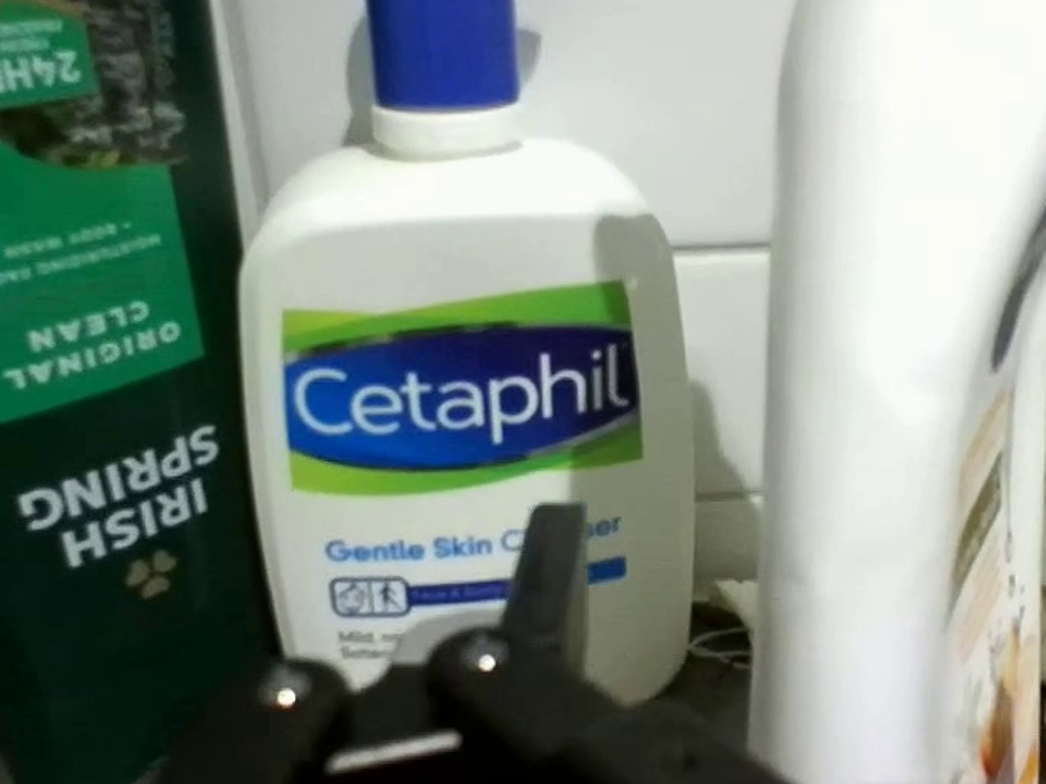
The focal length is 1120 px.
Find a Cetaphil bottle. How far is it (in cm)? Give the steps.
Location: (464, 240)
Edge pixels: (243, 296), (676, 288)
Size in the image = sqrt((676 - 243)^2 + (296 - 288)^2) = 433 px
Real size: about 9.0 cm
Depth = focal length * real size / size in the image = 1120 * 9.0 / 433 = 23.3 cm
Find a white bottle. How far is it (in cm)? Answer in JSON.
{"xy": [890, 340], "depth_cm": 13.5}
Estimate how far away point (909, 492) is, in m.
0.14
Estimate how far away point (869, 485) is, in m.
0.14
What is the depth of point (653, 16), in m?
0.27
